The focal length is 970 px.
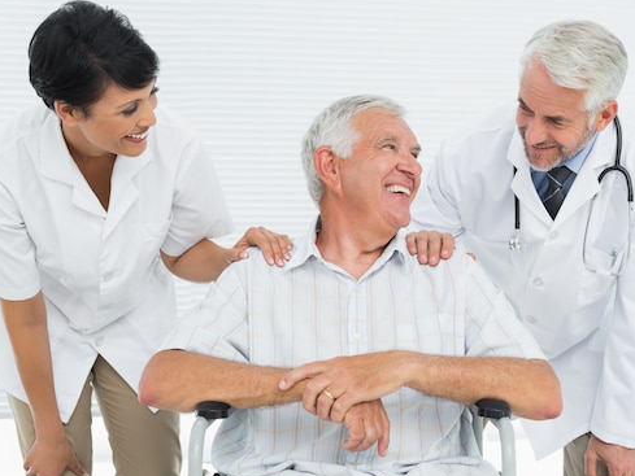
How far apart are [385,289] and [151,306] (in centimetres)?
64

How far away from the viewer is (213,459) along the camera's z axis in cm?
202

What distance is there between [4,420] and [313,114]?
1686mm

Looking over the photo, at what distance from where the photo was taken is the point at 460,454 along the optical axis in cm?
201

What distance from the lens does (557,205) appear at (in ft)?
7.21

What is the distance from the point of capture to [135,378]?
2.33 metres

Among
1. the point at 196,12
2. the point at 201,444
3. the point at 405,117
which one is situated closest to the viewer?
the point at 201,444

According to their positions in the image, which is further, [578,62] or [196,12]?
[196,12]

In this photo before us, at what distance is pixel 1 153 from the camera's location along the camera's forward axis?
82.9 inches

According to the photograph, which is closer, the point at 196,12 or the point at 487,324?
the point at 487,324

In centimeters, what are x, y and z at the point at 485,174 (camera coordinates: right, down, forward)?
(40, -15, 229)

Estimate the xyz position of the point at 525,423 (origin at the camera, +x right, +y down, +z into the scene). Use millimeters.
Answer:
(513, 459, 2390)

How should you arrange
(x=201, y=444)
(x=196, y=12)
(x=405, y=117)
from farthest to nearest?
(x=196, y=12), (x=405, y=117), (x=201, y=444)

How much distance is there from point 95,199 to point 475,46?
2.08 meters

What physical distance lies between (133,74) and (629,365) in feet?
4.05

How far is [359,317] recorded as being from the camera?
202cm

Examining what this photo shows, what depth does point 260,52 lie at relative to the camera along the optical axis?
3687 millimetres

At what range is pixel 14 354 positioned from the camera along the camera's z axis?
2.16 meters

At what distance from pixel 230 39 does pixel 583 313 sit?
1938 millimetres

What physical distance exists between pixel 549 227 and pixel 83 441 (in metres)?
1.21

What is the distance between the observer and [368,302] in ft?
6.68

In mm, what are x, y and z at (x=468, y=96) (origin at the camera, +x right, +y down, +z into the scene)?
(592, -556, 3812)
